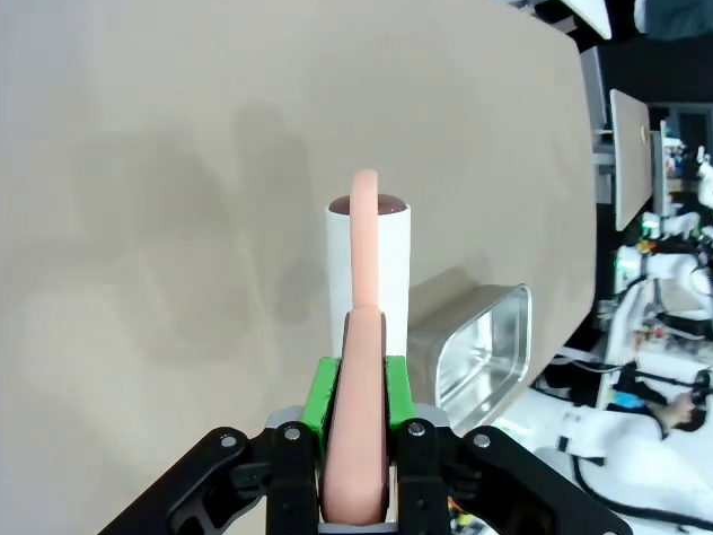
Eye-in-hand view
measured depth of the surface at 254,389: 27.3 cm
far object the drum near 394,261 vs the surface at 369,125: the surface at 369,125
